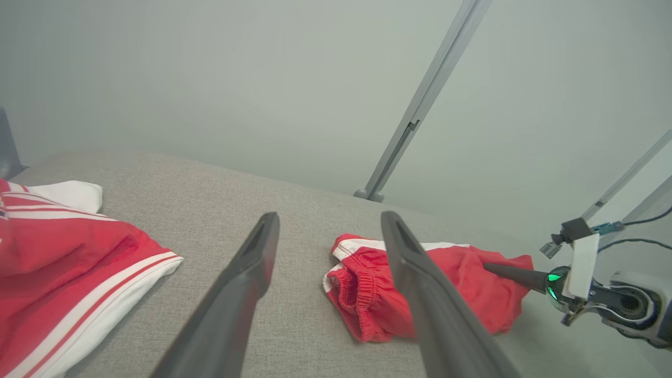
**Question:** Compute the depth of the garment near (488, 288) in camera coordinates.
(a) 2.176 meters
(b) 0.332 meters
(c) 0.622 meters
(d) 1.163 meters
**Answer:** (b) 0.332 meters

**Question:** Estimate depth: the spot at (127, 40).
(a) 0.343 meters
(b) 0.151 meters
(c) 0.227 meters
(d) 0.517 meters
**Answer:** (d) 0.517 meters

**Question:** Which of the spot at (57, 177) or the spot at (600, 158) is the shorter distance from the camera?
(a) the spot at (57, 177)
(b) the spot at (600, 158)
**Answer:** (a) the spot at (57, 177)

**Question:** quick q: the spot at (545, 85) farther from cam than the spot at (244, 182)?
(a) No
(b) Yes
**Answer:** (b) Yes

